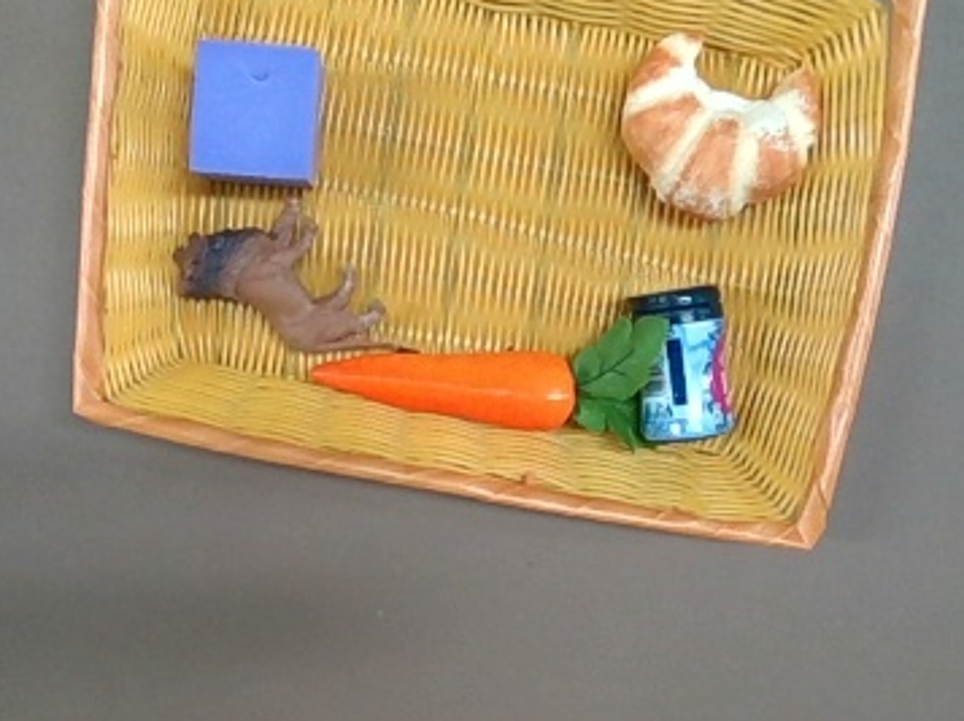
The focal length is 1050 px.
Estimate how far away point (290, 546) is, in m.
0.60
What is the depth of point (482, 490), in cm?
53.6
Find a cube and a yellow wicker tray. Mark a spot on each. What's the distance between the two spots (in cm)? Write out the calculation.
Cube: pixel (257, 87), depth ≈ 50.1 cm
Yellow wicker tray: pixel (479, 17), depth ≈ 55.1 cm
Gap across the image ≈ 12.3 cm
Depth gap = 55.1 - 50.1 = 5.0 cm
Distance = sqrt(gap across the image^2 + depth gap^2) = sqrt(12.3^2 + 5.0^2) = 13.3 cm
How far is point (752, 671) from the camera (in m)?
0.61
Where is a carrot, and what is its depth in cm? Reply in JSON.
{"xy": [514, 390], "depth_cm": 55.1}
